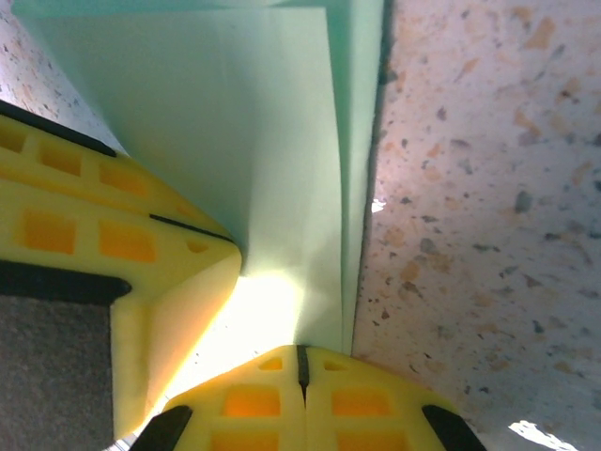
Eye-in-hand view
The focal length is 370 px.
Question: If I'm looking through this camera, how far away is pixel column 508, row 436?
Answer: Around 6.9 centimeters.

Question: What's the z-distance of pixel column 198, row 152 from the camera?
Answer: Around 8.2 centimeters.

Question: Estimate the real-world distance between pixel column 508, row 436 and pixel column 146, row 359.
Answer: Around 6.8 centimeters.

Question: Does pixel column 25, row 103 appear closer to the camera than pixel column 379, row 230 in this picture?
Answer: No.

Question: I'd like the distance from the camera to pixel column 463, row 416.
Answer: Around 7.3 centimeters.

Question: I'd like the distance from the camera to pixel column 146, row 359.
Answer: Around 5.9 centimeters.

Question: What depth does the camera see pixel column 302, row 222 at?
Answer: Around 7.4 centimeters.

